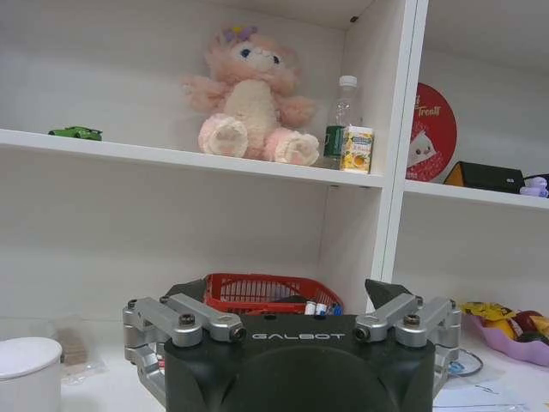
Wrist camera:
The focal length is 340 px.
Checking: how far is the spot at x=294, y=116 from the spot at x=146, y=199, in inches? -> 13.4 in
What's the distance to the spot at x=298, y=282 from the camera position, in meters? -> 0.750 m
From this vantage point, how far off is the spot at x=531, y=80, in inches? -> 32.9 in
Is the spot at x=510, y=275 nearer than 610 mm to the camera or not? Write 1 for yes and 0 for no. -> 0
